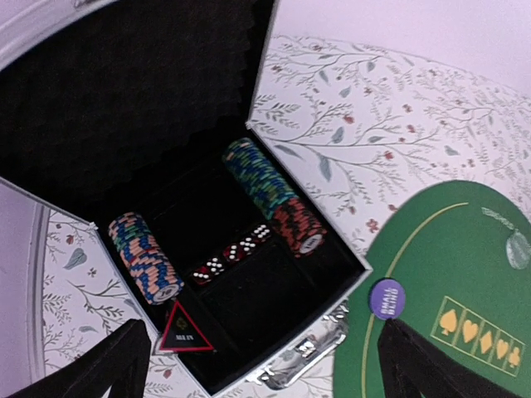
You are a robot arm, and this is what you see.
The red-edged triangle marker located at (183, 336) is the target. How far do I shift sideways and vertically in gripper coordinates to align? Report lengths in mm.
73 to the left, then 127 down
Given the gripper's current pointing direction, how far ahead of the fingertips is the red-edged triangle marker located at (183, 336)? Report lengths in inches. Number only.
3.5
